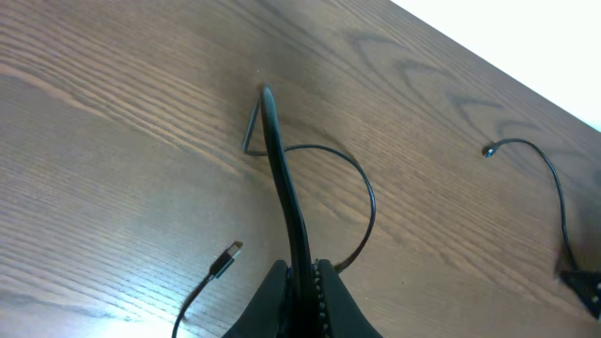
**Question:** Which sits further from the lens, the spot at pixel (458, 196) or the spot at pixel (84, 177)?
**Answer:** The spot at pixel (458, 196)

**Question:** Compare the depth of the spot at pixel (95, 166) and the spot at pixel (402, 132); which is closer to the camera?
**Answer:** The spot at pixel (95, 166)

**Question:** What's the spatial distance between the spot at pixel (84, 177) and the spot at pixel (84, 259) in cm?
**Answer:** 8.5 centimeters

**Question:** What is the distance between the camera and the spot at pixel (217, 197) in cm?
**Answer:** 35.9 centimeters

**Question:** What is the depth value of the spot at pixel (84, 259) in cm?
**Answer:** 31.2 centimeters

**Question:** Next, the distance between the spot at pixel (95, 166) and the spot at pixel (402, 132). In cm, please.
**Answer:** 39.4 centimeters

